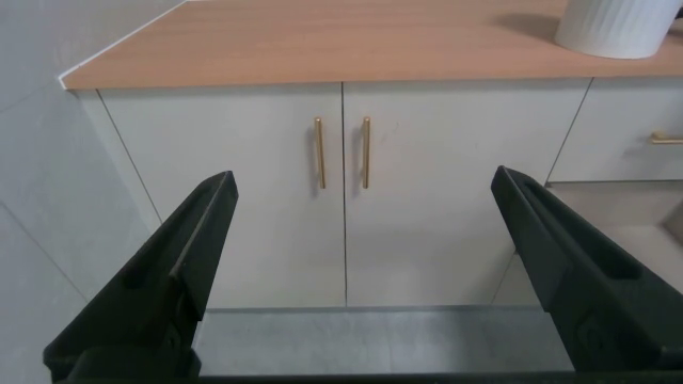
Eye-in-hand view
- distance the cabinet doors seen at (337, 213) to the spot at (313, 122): 22.3 centimeters.
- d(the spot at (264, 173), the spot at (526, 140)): 49.3 centimeters.
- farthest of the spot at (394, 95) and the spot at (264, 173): The spot at (264, 173).
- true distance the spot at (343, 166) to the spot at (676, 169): 68.3 centimeters.
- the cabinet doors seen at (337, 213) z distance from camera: 74.9 centimeters.
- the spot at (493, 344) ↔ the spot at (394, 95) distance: 80.8 centimeters.
